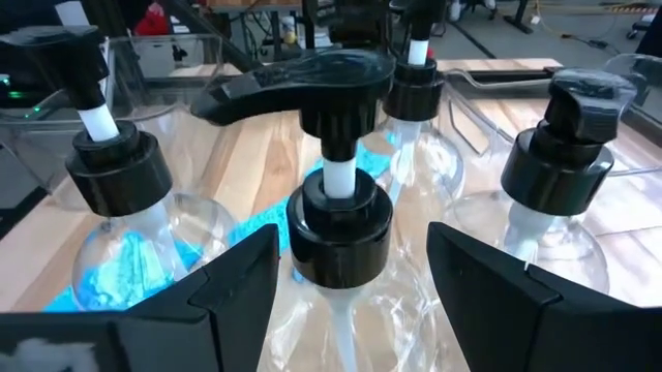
### How far does the point at 548,39 lie from the point of view of this shot?
Approximately 3332 millimetres

### Nearer to camera: the point at 529,27, or the point at 335,256?
The point at 335,256

### Where along the depth axis is the point at 205,177, counting from the camera?
Approximately 376 millimetres

### Let me know the depth of the point at 622,247.
Approximately 289 millimetres

### How far off is the point at 485,287 from whoever took this picture?
Approximately 76 millimetres

### what depth is the point at 278,178 at
Approximately 373 millimetres

